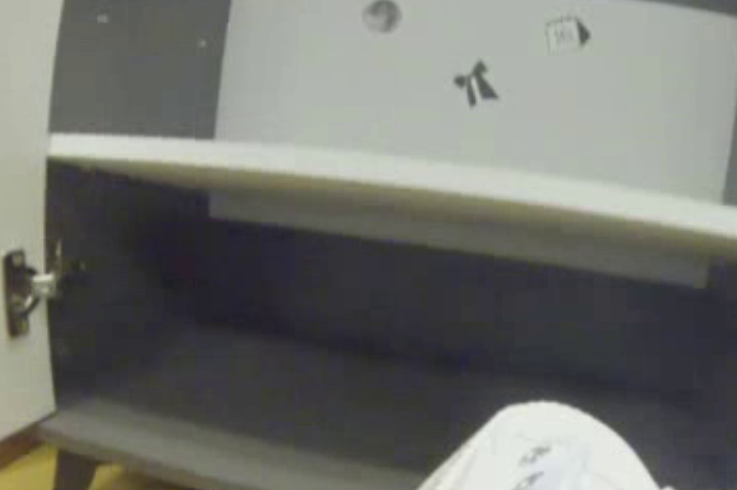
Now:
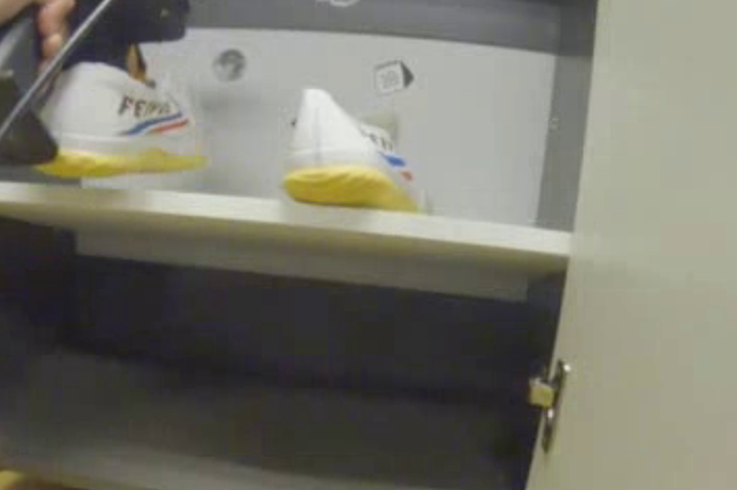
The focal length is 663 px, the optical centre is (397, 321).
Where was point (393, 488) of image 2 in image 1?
out of view
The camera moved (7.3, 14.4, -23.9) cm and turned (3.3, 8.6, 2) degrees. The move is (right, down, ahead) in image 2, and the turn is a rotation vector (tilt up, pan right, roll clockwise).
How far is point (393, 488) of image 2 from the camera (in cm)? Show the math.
Match in image 1: out of view, so can't triangulate
Estimated depth ≈ 49.6 cm
